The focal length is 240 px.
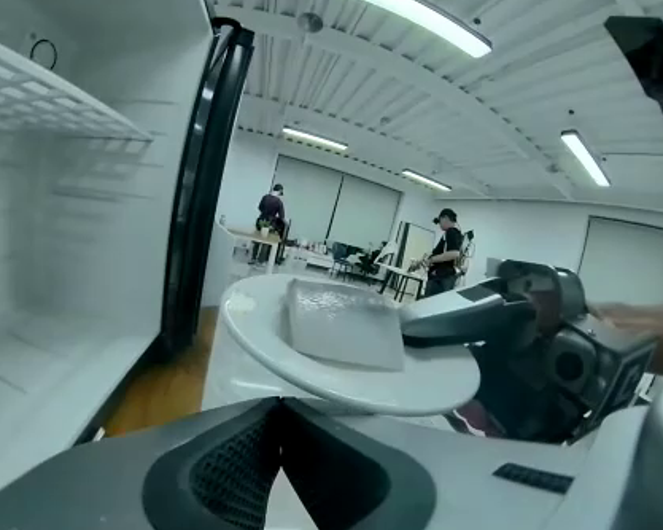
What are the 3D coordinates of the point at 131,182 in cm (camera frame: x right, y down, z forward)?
(-28.7, -13.2, 27.0)

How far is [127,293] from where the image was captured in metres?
0.29

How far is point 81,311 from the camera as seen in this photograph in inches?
9.30

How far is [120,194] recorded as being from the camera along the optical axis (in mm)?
262

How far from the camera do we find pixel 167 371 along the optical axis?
11.96 inches

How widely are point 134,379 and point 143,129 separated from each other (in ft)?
1.23

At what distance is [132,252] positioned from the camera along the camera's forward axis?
11.41 inches

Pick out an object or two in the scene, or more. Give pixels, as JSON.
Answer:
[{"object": "plate", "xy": [310, 363]}]

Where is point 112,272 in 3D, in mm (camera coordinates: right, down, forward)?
(-326, 5, 268)

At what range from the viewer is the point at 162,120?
0.918 ft

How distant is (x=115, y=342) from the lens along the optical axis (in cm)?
23.5

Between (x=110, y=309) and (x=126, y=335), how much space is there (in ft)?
0.17

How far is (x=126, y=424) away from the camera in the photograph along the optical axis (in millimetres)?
180
